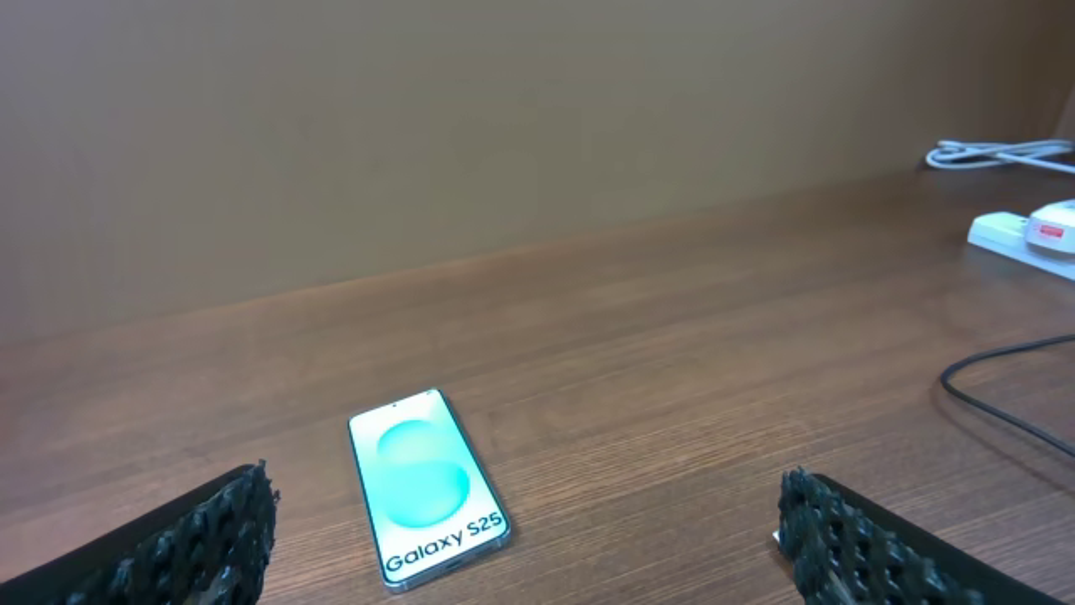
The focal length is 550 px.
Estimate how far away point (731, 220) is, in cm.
67.0
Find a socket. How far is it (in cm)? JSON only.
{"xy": [1025, 234], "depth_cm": 50.5}
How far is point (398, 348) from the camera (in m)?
0.479
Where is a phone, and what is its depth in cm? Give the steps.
Position in the image: (425, 488)
Edges: (367, 509), (476, 460)
Size in the image = √((476 − 367)² + (509 − 460)²) = 120 px
Physical size ≈ 6.8 cm
Depth = focal length × physical size / size in the image = 550 × 6.8 / 120 = 31.2 cm
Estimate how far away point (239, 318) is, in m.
0.552
